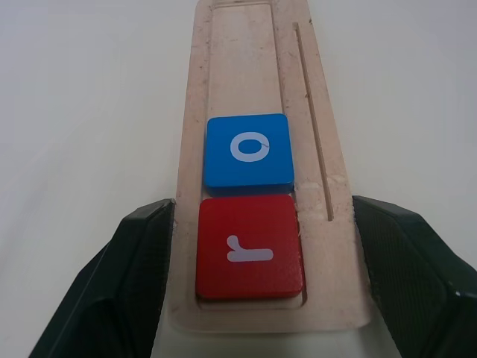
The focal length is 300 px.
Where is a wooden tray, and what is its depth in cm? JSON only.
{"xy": [256, 63], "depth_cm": 13.8}
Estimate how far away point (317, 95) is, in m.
0.12
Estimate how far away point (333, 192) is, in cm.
10.2
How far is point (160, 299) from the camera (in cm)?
8.4
